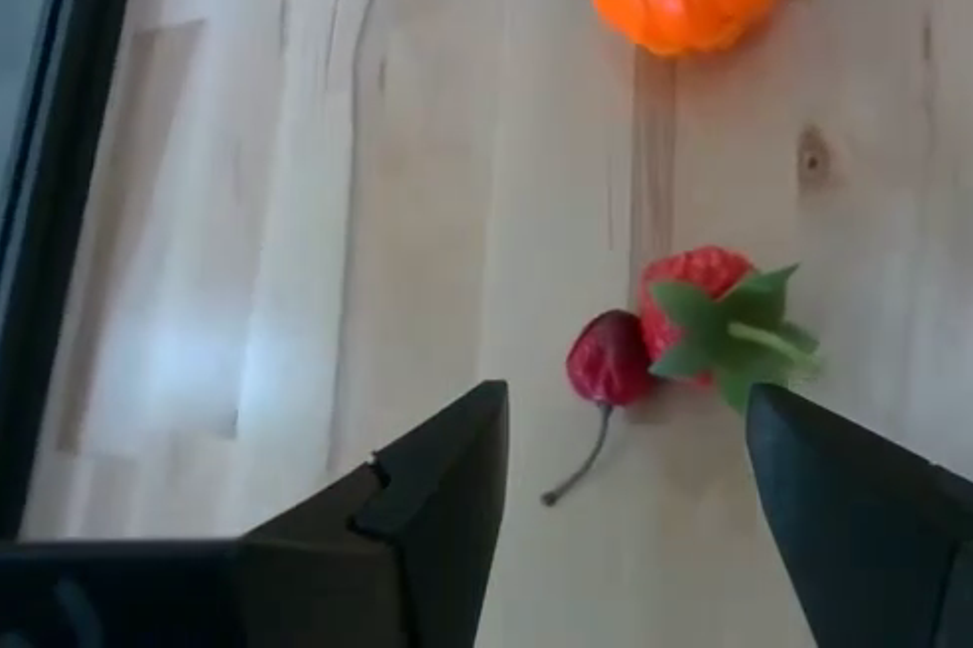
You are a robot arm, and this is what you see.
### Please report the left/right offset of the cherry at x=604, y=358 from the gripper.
0.002 m to the left.

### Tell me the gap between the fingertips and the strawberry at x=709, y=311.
Approx. 0.036 m.

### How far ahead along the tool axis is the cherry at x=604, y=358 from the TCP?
Approx. 0.044 m.

